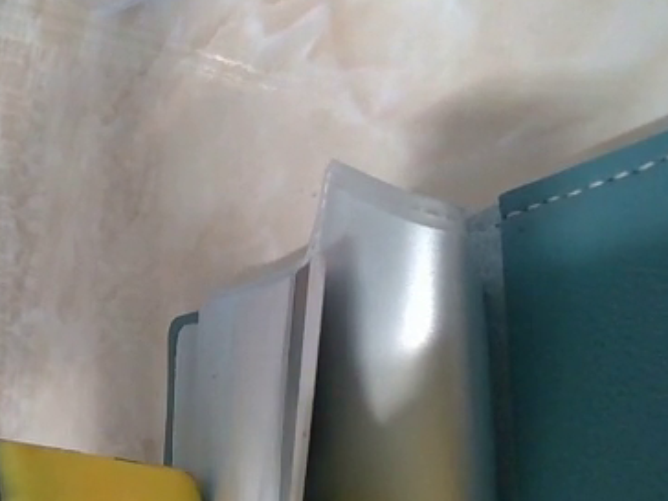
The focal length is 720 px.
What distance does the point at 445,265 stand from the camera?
0.086 metres

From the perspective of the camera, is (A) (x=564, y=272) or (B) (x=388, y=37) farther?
(B) (x=388, y=37)

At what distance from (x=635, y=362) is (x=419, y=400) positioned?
0.024 metres

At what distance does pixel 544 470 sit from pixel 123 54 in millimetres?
198

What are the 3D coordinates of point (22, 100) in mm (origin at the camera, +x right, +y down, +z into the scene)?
(-158, -76, 360)

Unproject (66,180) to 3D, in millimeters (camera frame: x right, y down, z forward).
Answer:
(-104, -27, 275)

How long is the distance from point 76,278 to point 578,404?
0.209m

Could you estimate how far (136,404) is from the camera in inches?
7.58

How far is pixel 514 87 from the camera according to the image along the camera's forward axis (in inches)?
3.85

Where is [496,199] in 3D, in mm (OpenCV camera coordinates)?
(21, -7, 98)

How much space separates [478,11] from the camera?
0.346 feet

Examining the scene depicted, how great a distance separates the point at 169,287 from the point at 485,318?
0.110 meters

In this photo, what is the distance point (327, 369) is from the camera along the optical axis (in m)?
0.093

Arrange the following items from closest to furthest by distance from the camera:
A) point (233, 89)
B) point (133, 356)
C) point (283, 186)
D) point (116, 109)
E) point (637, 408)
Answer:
1. point (637, 408)
2. point (283, 186)
3. point (233, 89)
4. point (133, 356)
5. point (116, 109)

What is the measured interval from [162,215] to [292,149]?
6.4 centimetres

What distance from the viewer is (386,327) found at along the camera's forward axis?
87mm

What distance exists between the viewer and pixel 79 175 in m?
0.261

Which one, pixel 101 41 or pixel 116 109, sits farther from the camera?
pixel 101 41

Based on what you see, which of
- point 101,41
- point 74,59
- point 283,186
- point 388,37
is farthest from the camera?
point 74,59

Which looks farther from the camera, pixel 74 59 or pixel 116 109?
pixel 74 59

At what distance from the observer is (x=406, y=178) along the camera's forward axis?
113 millimetres

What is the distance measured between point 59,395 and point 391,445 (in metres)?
0.202

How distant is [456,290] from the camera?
0.285ft
